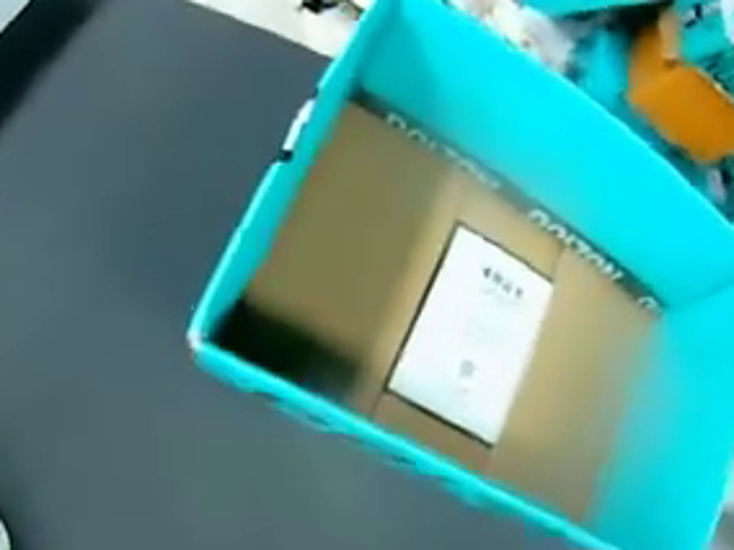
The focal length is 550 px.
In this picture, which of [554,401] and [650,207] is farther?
[554,401]

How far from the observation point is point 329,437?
0.417 m

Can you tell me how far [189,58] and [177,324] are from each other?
9.93 inches

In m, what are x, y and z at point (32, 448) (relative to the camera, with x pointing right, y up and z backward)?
(-0.261, -0.125, -0.351)

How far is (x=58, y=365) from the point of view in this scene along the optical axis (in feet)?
1.223

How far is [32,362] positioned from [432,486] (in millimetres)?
346

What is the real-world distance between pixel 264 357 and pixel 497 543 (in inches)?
10.43

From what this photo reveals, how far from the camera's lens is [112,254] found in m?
0.405

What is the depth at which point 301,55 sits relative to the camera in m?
0.494

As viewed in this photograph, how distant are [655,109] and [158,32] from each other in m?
1.319

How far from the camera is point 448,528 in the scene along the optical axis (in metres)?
0.427

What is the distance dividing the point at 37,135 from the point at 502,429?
489 millimetres

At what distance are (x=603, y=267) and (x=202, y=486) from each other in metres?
0.422

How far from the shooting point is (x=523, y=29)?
141.0 cm

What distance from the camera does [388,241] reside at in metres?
0.465

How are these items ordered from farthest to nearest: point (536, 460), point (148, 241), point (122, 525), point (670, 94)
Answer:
point (670, 94) > point (536, 460) > point (148, 241) > point (122, 525)

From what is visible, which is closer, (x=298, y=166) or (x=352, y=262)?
(x=298, y=166)

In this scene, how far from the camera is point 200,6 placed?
1.582ft

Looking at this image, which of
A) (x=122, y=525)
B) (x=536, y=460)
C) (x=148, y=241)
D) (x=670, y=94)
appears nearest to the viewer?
(x=122, y=525)

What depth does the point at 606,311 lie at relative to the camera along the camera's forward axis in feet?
1.687

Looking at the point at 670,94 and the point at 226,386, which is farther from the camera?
the point at 670,94

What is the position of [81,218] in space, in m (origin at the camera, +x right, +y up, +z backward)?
(-0.231, 0.056, -0.405)

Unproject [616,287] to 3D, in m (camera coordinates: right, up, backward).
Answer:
(0.257, -0.004, -0.523)
